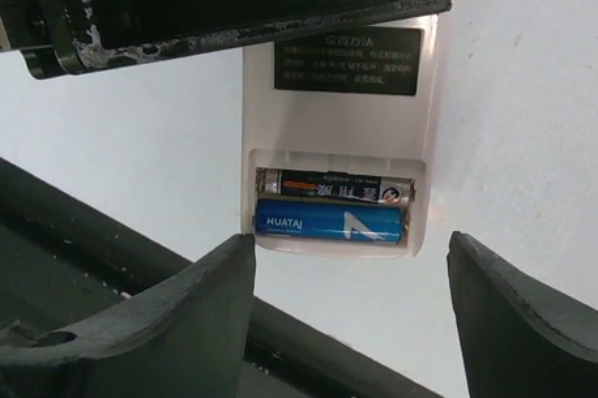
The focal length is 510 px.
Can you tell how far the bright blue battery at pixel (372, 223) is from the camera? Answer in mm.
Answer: 143
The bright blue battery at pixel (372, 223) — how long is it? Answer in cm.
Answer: 4.1
